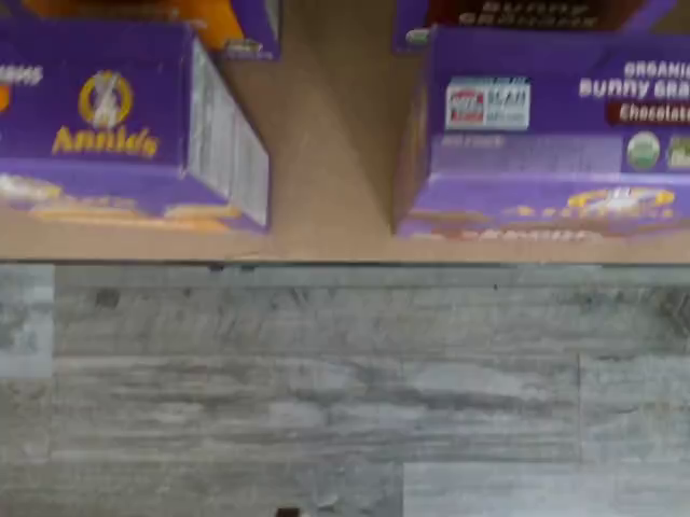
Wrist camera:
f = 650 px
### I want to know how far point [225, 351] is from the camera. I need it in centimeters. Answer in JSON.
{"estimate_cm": 46.3}

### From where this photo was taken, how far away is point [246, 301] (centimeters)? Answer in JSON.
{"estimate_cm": 46.5}

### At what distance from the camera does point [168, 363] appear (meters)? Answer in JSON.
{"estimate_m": 0.463}

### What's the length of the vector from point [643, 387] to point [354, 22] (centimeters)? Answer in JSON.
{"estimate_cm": 31.6}

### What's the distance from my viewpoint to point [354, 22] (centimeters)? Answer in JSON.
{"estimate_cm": 40.0}

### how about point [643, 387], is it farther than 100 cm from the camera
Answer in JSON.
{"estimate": false}

